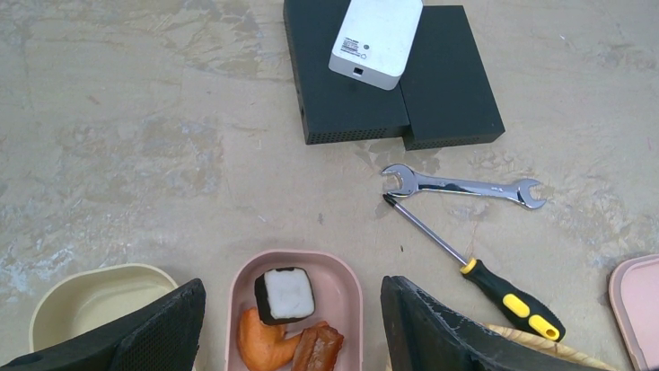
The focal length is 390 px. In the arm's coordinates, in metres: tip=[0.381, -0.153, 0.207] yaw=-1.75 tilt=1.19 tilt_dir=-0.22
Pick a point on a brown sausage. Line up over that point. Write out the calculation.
Brown sausage: at (320, 343)
Spot straight below the gripper: (283, 318)
Offset right in the picture ~ 0.030 m
Offset up in the picture ~ -0.017 m
Picture right, in the arm's axes = (cos(yaw), sin(yaw)) = (cos(-1.75), sin(-1.75)) = (-0.178, -0.984)
Picture up, in the arm's axes = (-sin(yaw), cos(yaw)) = (0.984, -0.178)
Move = offset right * picture right + offset up * picture up = 0.030 * (-0.178, -0.984) + (-0.017) * (0.984, -0.178) = (-0.022, -0.026) m
Target = tip + move = (0.381, -0.153) + (-0.022, -0.026) = (0.359, -0.179) m
Length of the move = sqrt((-0.022)**2 + (-0.026)**2) = 0.034 m
Already lined up (within 0.02 m)? 0.034 >= 0.02, so no
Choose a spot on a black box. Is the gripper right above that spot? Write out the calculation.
Black box: at (352, 111)
Spot straight below the gripper: (283, 318)
Offset right in the picture ~ 0.058 m
Offset up in the picture ~ 0.191 m
Picture right, in the arm's axes = (cos(yaw), sin(yaw)) = (cos(-1.75), sin(-1.75)) = (-0.178, -0.984)
Picture up, in the arm's axes = (-sin(yaw), cos(yaw)) = (0.984, -0.178)
Move = offset right * picture right + offset up * picture up = 0.058 * (-0.178, -0.984) + 0.191 * (0.984, -0.178) = (0.178, -0.091) m
Target = tip + move = (0.381, -0.153) + (0.178, -0.091) = (0.559, -0.244) m
Length of the move = sqrt(0.178**2 + (-0.091)**2) = 0.200 m
Lined up (within 0.02 m)? 0.200 >= 0.02, so no
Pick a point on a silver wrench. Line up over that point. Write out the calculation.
Silver wrench: at (416, 181)
Spot straight below the gripper: (283, 318)
Offset right in the picture ~ 0.125 m
Offset up in the picture ~ 0.134 m
Picture right, in the arm's axes = (cos(yaw), sin(yaw)) = (cos(-1.75), sin(-1.75)) = (-0.178, -0.984)
Picture up, in the arm's axes = (-sin(yaw), cos(yaw)) = (0.984, -0.178)
Move = offset right * picture right + offset up * picture up = 0.125 * (-0.178, -0.984) + 0.134 * (0.984, -0.178) = (0.110, -0.147) m
Target = tip + move = (0.381, -0.153) + (0.110, -0.147) = (0.491, -0.300) m
Length of the move = sqrt(0.110**2 + (-0.147)**2) = 0.184 m
Already lined up (within 0.02 m)? 0.184 >= 0.02, so no
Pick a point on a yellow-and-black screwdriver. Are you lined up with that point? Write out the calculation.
Yellow-and-black screwdriver: at (529, 314)
Spot straight below the gripper: (283, 318)
Offset right in the picture ~ 0.212 m
Offset up in the picture ~ 0.008 m
Picture right, in the arm's axes = (cos(yaw), sin(yaw)) = (cos(-1.75), sin(-1.75)) = (-0.178, -0.984)
Picture up, in the arm's axes = (-sin(yaw), cos(yaw)) = (0.984, -0.178)
Move = offset right * picture right + offset up * picture up = 0.212 * (-0.178, -0.984) + 0.008 * (0.984, -0.178) = (-0.030, -0.210) m
Target = tip + move = (0.381, -0.153) + (-0.030, -0.210) = (0.351, -0.363) m
Length of the move = sqrt((-0.030)**2 + (-0.210)**2) = 0.212 m
Lined up (within 0.02 m)? 0.212 >= 0.02, so no
